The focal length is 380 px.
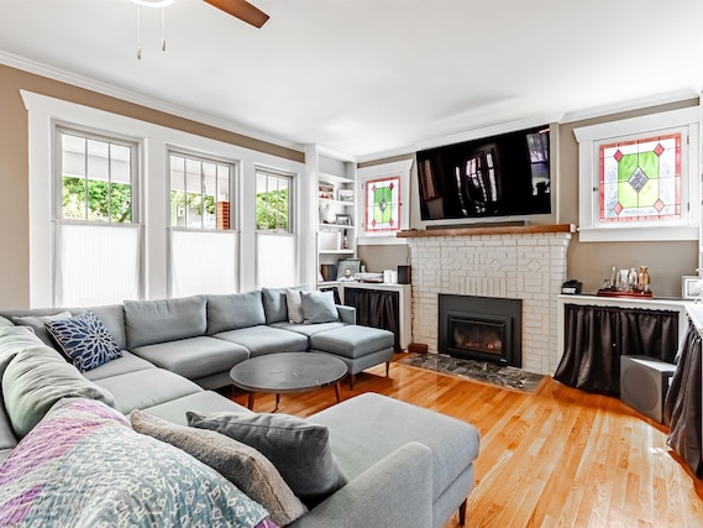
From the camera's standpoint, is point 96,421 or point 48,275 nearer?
point 96,421

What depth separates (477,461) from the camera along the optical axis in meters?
2.27

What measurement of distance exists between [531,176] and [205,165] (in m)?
3.47

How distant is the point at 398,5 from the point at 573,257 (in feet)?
9.80

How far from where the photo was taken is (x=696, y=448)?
2056 millimetres

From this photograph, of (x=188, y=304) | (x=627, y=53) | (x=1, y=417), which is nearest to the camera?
(x=1, y=417)

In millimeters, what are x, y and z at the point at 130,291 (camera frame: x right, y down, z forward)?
(-2047, 253, 3549)

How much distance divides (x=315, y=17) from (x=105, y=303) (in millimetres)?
2913

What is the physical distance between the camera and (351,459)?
58.2 inches

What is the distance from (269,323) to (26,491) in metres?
3.36

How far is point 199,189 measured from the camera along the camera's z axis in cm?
410

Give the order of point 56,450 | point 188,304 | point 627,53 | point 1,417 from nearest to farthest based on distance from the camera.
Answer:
point 56,450 < point 1,417 < point 627,53 < point 188,304

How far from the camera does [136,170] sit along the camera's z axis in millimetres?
3603

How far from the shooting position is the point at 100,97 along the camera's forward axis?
3280mm

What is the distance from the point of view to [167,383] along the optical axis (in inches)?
91.7

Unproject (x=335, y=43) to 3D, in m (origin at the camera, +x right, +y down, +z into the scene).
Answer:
(-0.11, -1.48, 2.54)

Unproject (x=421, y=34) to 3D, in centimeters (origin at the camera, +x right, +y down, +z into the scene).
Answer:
(46, -148, 242)

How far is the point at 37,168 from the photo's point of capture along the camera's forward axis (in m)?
2.97

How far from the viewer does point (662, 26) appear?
7.48 ft

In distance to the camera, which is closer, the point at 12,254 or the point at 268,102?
the point at 12,254

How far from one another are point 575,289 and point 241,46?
11.6 feet

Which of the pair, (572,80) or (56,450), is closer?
(56,450)

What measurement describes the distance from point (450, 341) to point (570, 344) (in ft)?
4.37
